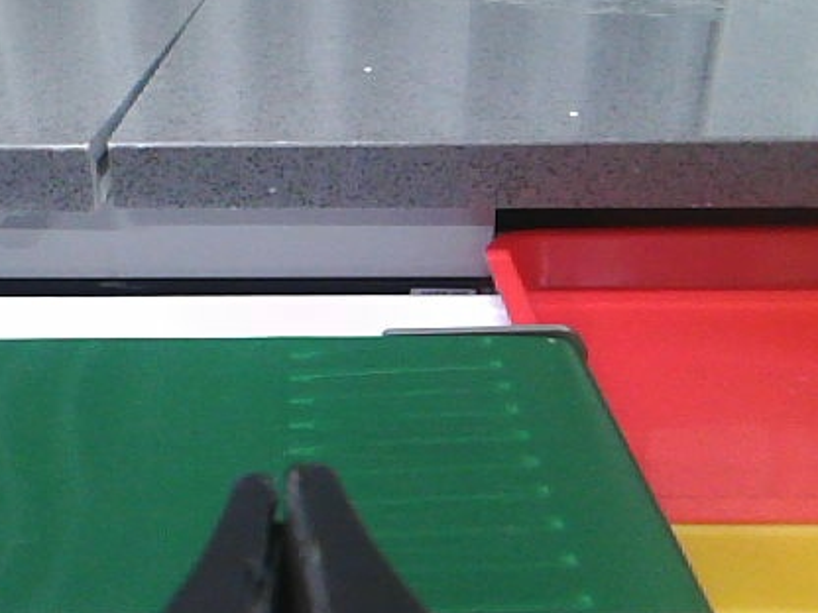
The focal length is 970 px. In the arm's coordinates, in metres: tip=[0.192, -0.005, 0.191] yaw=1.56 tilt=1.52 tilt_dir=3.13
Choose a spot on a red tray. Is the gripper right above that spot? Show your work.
Red tray: pixel (752, 348)
Going straight down, the gripper lands: below the picture
Offset right in the picture ≈ 0.232 m
Offset up in the picture ≈ 0.349 m
Picture right, in the arm's axes = (cos(yaw), sin(yaw)) = (cos(1.56), sin(1.56)) = (0.011, 1.000)
Picture up, in the arm's axes = (-sin(yaw), cos(yaw)) = (-1.000, 0.011)
Move = offset right * picture right + offset up * picture up = 0.232 * (0.011, 1.000) + 0.349 * (-1.000, 0.011) = (-0.346, 0.236) m
Target = tip + move = (0.192, -0.005) + (-0.346, 0.236) = (-0.154, 0.231) m
Length of the move = sqrt((-0.346)^2 + 0.236^2) = 0.419 m
Lined up (within 0.02 m)? 0.419 >= 0.02, so no
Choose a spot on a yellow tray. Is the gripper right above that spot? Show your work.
Yellow tray: pixel (815, 598)
Going straight down, the gripper lands: below the picture
Offset right in the picture ≈ 0.176 m
Offset up in the picture ≈ 0.169 m
Picture right, in the arm's axes = (cos(yaw), sin(yaw)) = (cos(1.56), sin(1.56)) = (0.011, 1.000)
Picture up, in the arm's axes = (-sin(yaw), cos(yaw)) = (-1.000, 0.011)
Move = offset right * picture right + offset up * picture up = 0.176 * (0.011, 1.000) + 0.169 * (-1.000, 0.011) = (-0.167, 0.178) m
Target = tip + move = (0.192, -0.005) + (-0.167, 0.178) = (0.025, 0.173) m
Length of the move = sqrt((-0.167)^2 + 0.178^2) = 0.244 m
Lined up (within 0.02 m)? 0.244 >= 0.02, so no
